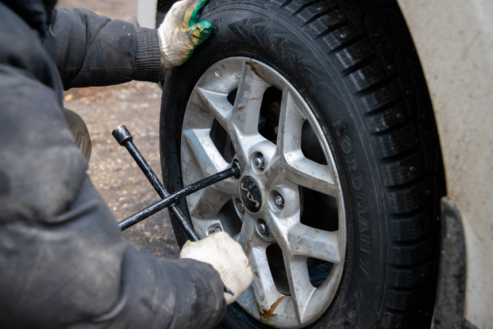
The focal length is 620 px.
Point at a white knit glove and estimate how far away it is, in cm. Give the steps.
Pixel: (223, 261)
Edge pixels: (189, 240), (249, 286)
Size in pixels = √((249 - 189)² + (286 - 240)²) = 76 px
Actual size ≈ 10.6 cm
Depth = focal length × actual size / size in pixels = 620 × 10.6 / 76 = 86.5 cm
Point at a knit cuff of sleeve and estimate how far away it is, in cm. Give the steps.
Pixel: (147, 55)
Edge pixels: (146, 28), (148, 81)
Size in pixels = √((148 - 146)² + (81 - 28)²) = 53 px
Actual size ≈ 9.0 cm
Depth = focal length × actual size / size in pixels = 620 × 9.0 / 53 = 105.3 cm
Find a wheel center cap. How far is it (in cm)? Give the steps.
Pixel: (250, 194)
Edge pixels: (246, 176), (255, 212)
Size in pixels = √((255 - 246)² + (212 - 176)²) = 37 px
Actual size ≈ 5.8 cm
Depth = focal length × actual size / size in pixels = 620 × 5.8 / 37 = 97.2 cm
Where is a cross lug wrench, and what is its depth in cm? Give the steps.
Pixel: (161, 190)
Edge pixels: (111, 134), (199, 238)
Size in pixels = √((199 - 111)² + (238 - 134)²) = 136 px
Actual size ≈ 22.0 cm
Depth = focal length × actual size / size in pixels = 620 × 22.0 / 136 = 100.3 cm
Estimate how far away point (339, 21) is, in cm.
81.7
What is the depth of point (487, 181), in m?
0.690
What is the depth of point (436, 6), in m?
0.697
